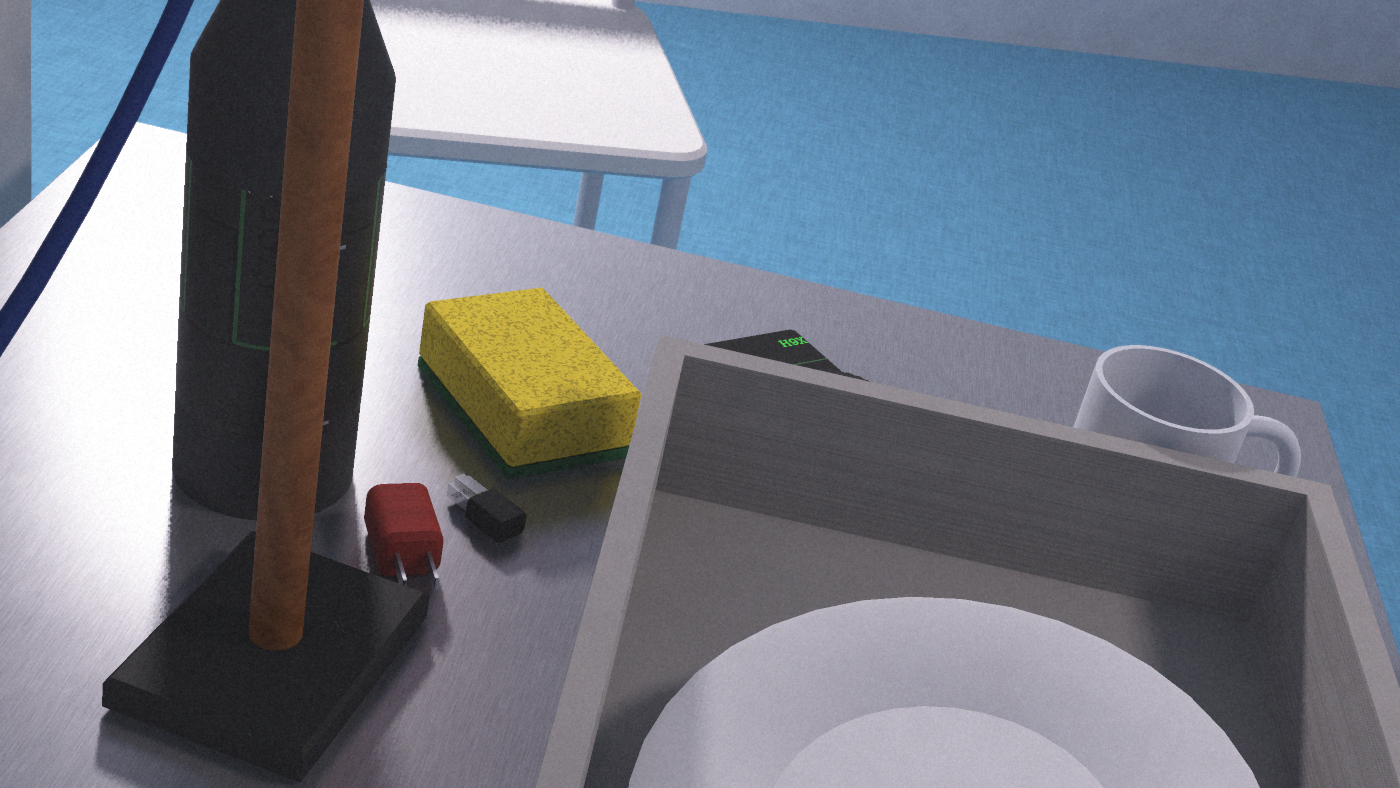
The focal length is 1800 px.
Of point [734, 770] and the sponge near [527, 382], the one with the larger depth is the sponge near [527, 382].
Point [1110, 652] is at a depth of 667mm.
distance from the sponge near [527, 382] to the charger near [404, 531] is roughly 112mm
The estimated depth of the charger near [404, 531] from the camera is 720mm.
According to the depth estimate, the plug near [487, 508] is 762mm from the camera.
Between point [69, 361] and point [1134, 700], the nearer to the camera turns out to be point [1134, 700].
